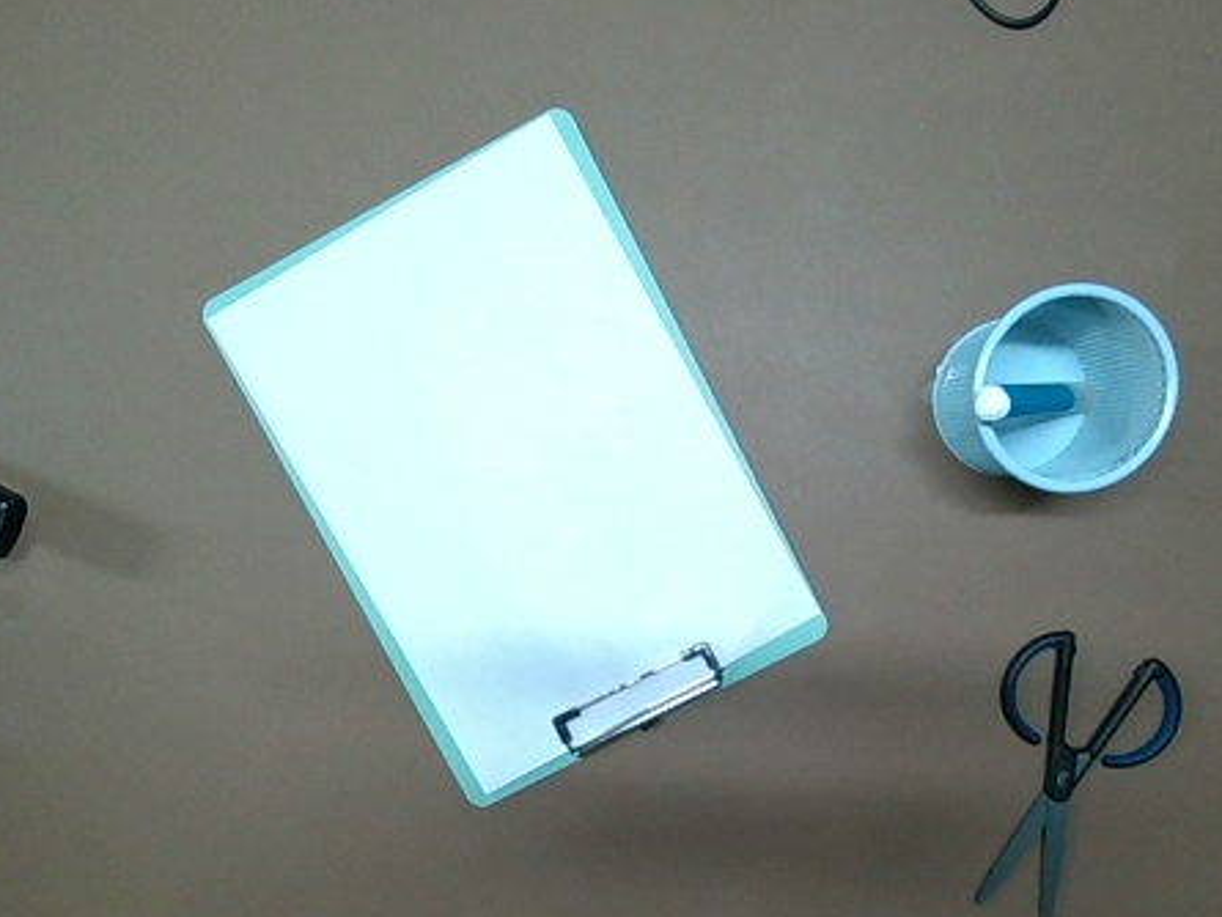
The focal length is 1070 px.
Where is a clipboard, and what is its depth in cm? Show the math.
Pixel: (473, 382)
Edge pixels: (382, 207), (651, 723)
Size in the image = √((651 - 382)² + (723 - 207)²) = 582 px
Actual size ≈ 30.7 cm
Distance = focal length × actual size / size in the image = 1070 × 30.7 / 582 = 56.4 cm
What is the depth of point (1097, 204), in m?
0.543
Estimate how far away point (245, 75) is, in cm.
54.7
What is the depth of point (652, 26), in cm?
53.9
